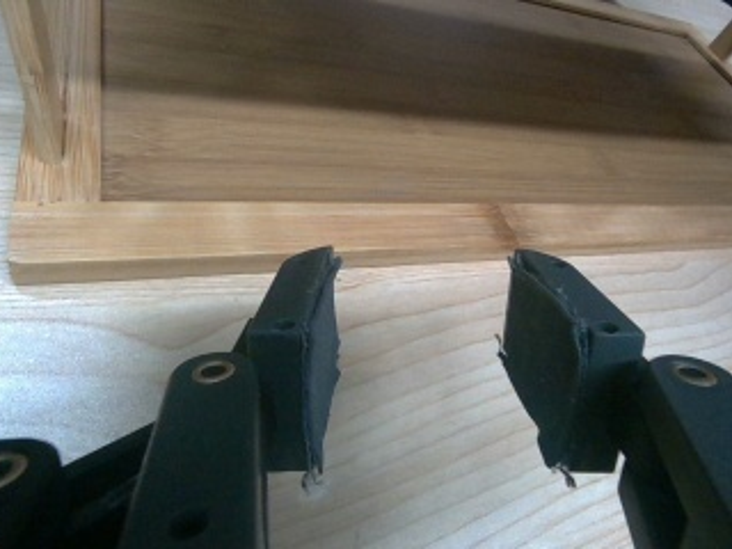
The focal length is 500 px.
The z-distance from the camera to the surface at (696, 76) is 35 cm.
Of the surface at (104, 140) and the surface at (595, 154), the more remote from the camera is the surface at (595, 154).
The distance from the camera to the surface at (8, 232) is 12 cm.
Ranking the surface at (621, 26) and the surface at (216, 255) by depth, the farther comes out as the surface at (621, 26).
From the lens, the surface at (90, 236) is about 13 cm away.
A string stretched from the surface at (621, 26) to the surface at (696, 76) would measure 7 cm.
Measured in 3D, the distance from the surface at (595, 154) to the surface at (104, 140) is 22 cm.
